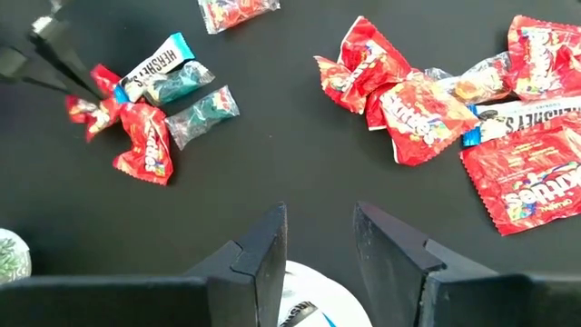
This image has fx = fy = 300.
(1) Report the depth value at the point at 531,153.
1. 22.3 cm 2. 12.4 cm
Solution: 1
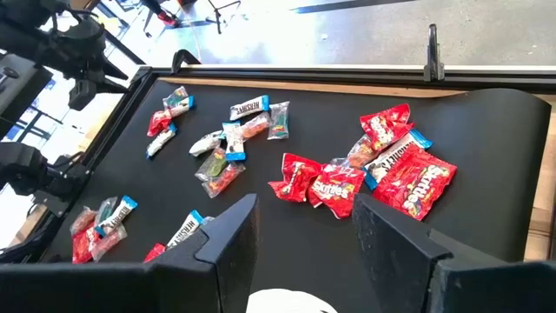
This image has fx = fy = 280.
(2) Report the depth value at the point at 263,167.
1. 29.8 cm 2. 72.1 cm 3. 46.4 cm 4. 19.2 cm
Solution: 3
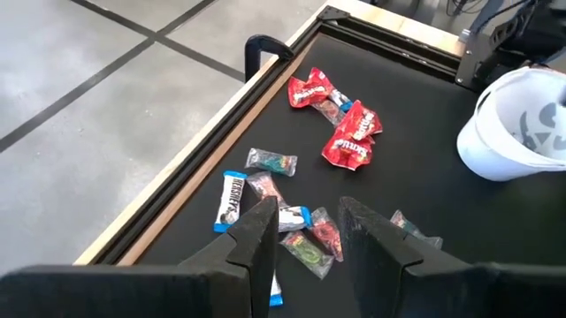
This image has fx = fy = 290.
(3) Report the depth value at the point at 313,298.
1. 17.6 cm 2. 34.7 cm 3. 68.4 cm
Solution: 2
